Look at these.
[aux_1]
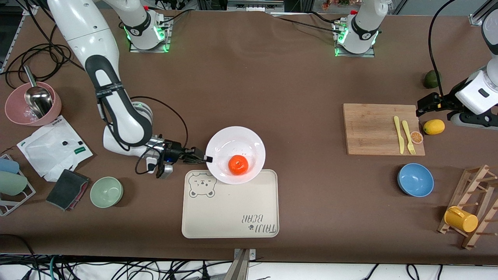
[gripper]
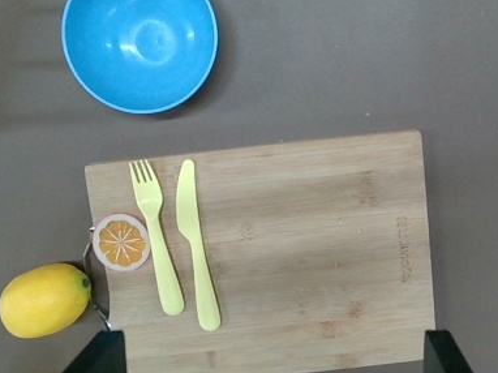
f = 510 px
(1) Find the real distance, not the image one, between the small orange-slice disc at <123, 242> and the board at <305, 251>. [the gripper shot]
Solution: About 17.9 centimeters apart.
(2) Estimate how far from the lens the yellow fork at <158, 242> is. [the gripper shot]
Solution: Roughly 51.1 centimeters.
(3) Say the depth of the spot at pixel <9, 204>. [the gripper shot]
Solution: Roughly 53.8 centimeters from the viewpoint.
